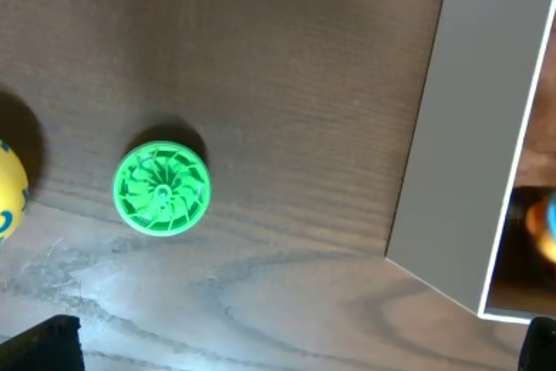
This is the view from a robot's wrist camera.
Is the green ridged disc slimmer than 0.1 m? (Y/N)
Answer: Y
Should the green ridged disc be slid right or left to be centred horizontally, assuming the camera doesn't move?
Answer: right
